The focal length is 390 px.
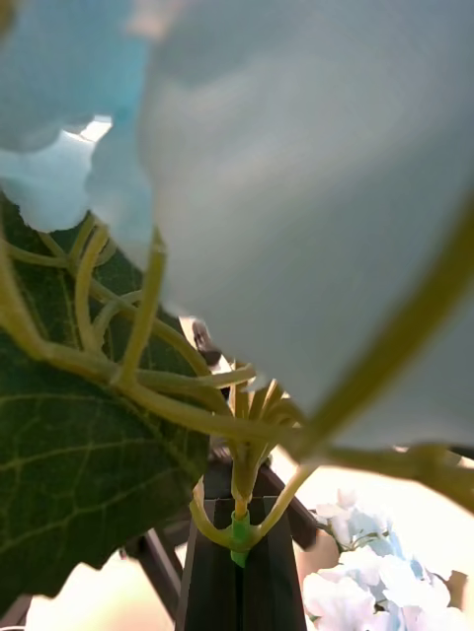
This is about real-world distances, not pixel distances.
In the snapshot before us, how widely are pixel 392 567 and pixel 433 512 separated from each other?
0.560ft

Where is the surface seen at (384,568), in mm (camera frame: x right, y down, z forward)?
(127, 210, 319)

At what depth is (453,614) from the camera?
0.345m

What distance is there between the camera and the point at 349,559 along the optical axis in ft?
1.068

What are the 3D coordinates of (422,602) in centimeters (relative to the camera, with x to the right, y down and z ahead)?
(15.0, 22.7, 30.3)

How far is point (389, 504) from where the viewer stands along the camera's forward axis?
1.597 ft

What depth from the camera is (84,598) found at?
51.3 cm

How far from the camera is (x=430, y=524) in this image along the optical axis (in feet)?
1.452

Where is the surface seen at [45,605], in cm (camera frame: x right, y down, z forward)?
(-25.4, 39.6, 52.5)

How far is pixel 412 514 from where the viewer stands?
462 millimetres

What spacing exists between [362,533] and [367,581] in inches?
2.36

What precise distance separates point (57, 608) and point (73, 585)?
0.032m

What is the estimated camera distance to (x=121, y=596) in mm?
496

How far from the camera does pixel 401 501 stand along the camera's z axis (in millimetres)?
484

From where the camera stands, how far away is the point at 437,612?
33.0 centimetres
